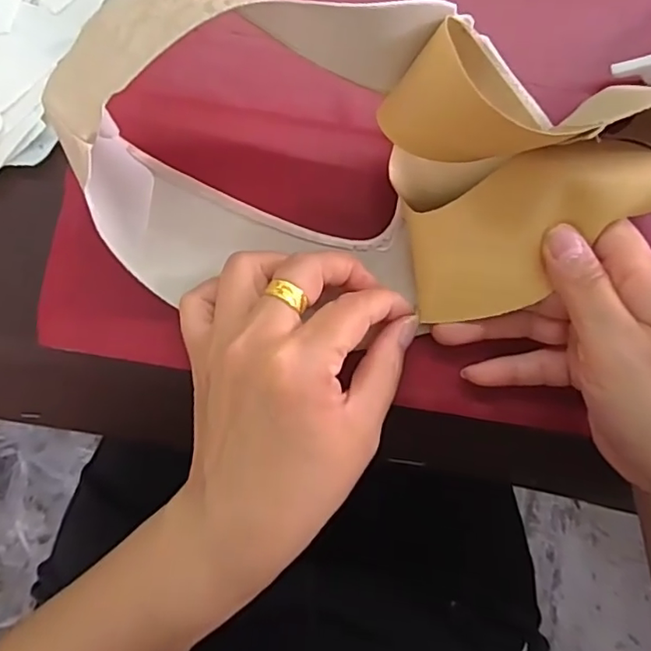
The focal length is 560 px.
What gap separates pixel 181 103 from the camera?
264 mm

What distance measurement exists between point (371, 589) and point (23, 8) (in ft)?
1.343

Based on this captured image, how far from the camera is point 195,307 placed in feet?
0.820

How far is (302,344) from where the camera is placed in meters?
0.213

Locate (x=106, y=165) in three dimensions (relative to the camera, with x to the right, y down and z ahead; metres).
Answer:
(-0.100, -0.075, 0.246)

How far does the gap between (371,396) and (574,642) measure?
776 mm

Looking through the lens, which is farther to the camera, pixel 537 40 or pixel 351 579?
pixel 351 579

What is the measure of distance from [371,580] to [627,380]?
0.832 feet

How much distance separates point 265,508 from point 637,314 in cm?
15.7

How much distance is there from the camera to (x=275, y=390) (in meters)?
0.207

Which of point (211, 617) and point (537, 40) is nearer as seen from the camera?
point (211, 617)

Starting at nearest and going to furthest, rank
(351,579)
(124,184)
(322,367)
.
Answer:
(322,367) < (124,184) < (351,579)

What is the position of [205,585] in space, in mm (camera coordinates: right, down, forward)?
(-43, 90, 225)

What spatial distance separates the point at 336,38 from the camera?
0.210 m

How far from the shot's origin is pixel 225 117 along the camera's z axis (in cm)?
26.9

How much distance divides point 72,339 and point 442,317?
0.169 m

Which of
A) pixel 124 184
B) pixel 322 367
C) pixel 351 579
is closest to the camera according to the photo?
pixel 322 367

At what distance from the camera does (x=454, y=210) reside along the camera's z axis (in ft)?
0.797

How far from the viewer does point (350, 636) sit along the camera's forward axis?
1.273ft

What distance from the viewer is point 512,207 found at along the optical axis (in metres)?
0.237

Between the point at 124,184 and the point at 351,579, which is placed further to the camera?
the point at 351,579

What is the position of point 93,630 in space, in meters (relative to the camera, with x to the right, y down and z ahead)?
(-0.094, 0.118, 0.255)

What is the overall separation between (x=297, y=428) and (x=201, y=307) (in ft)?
0.243
